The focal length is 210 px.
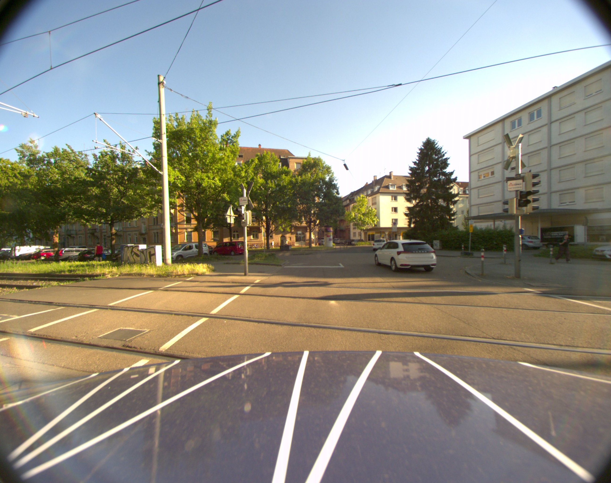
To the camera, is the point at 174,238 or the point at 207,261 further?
the point at 174,238

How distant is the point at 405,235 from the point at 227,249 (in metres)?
25.4

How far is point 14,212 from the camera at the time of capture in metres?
17.8

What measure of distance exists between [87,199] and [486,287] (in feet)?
105

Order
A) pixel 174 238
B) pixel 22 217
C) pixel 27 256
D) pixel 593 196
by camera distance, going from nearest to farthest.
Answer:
pixel 22 217 < pixel 593 196 < pixel 27 256 < pixel 174 238

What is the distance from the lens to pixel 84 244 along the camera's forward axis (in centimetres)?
5415

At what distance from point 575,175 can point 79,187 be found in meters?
54.9

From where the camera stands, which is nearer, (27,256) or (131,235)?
(27,256)

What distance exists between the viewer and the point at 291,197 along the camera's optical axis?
34273mm

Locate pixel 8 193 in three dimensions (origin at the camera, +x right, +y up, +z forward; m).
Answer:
(-28.17, 4.81, 20.29)

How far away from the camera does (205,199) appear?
18.5m

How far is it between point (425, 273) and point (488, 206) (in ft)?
116

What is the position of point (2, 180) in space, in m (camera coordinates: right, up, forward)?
(-25.28, 5.24, 17.85)

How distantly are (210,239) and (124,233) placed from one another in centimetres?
2106

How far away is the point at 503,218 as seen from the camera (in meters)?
28.7

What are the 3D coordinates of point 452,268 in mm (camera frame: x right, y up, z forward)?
(7628, -1307, 11219)

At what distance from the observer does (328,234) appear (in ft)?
126

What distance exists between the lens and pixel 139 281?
9.56 meters

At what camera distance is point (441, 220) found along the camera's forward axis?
89.3 ft

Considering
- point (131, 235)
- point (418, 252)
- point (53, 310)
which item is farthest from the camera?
point (131, 235)

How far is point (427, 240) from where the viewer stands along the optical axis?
26440 millimetres

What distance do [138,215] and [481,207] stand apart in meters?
49.7
